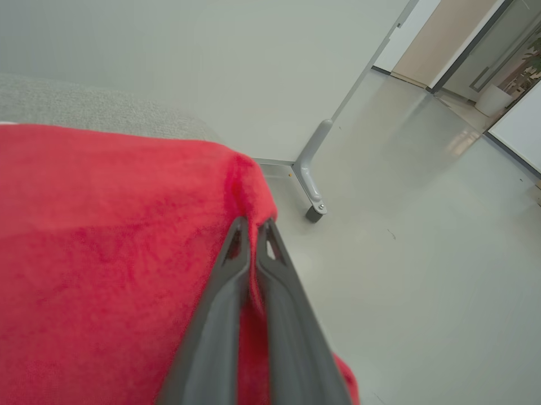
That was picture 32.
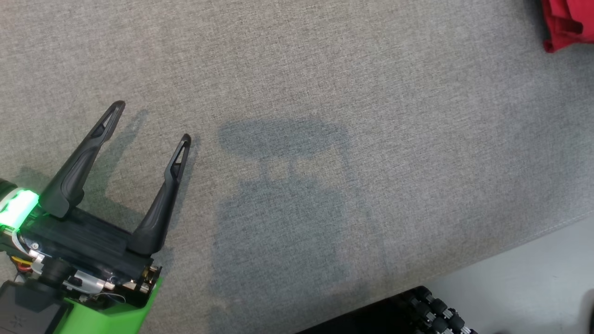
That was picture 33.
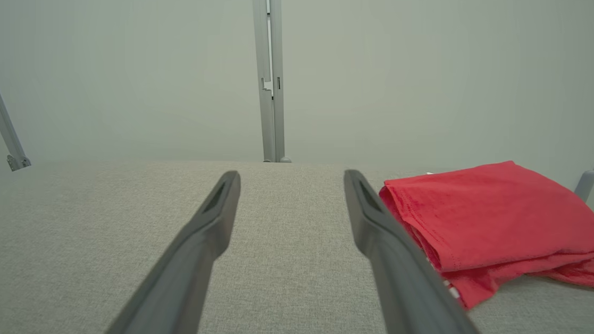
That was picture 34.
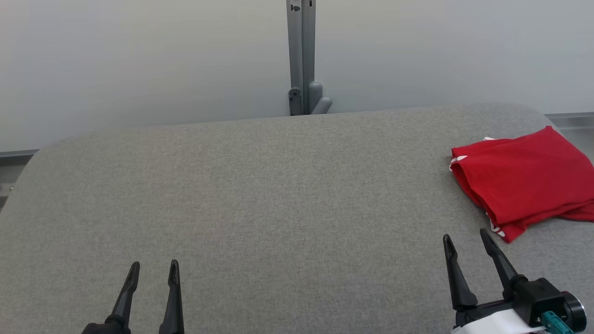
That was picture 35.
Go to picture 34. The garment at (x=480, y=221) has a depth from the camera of 28 centimetres.
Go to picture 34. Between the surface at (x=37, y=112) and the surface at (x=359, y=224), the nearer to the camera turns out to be the surface at (x=359, y=224).
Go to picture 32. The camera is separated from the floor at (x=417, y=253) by 104 centimetres.
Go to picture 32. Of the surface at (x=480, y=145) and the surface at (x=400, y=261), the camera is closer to the surface at (x=400, y=261).
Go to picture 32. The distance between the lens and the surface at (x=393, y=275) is 90 centimetres.
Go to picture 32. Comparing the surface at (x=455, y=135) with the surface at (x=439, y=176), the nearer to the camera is the surface at (x=439, y=176).
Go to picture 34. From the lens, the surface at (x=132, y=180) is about 46 centimetres away.
